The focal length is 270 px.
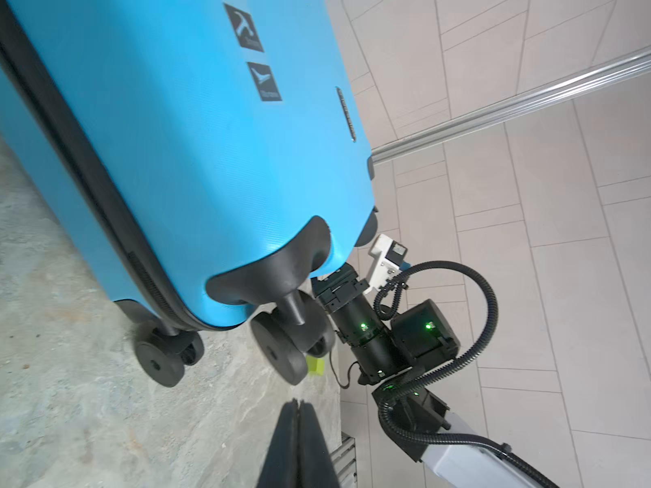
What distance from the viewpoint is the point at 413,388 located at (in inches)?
13.78

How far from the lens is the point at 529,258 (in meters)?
0.661

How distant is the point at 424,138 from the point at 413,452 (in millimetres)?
698

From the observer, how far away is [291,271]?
0.154 meters

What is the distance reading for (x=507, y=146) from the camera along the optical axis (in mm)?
727

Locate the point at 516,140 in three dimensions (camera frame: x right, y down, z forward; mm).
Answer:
(443, -224, 721)

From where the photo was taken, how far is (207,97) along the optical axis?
122 millimetres

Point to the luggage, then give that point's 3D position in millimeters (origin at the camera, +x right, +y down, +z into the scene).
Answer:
(168, 148), at (-75, -42, 124)

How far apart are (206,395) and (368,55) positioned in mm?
640

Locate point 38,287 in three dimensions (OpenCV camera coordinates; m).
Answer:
(-0.245, 0.034, 0.203)

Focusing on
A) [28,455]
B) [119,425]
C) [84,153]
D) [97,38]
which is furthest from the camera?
[119,425]

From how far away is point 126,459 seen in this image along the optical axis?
23.8 cm

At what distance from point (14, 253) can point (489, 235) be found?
2.683 ft

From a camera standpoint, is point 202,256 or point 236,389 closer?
point 202,256

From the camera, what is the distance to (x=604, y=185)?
63.5 centimetres

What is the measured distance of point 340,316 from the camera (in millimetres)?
396

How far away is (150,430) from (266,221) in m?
0.280

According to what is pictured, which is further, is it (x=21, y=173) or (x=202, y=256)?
(x=21, y=173)
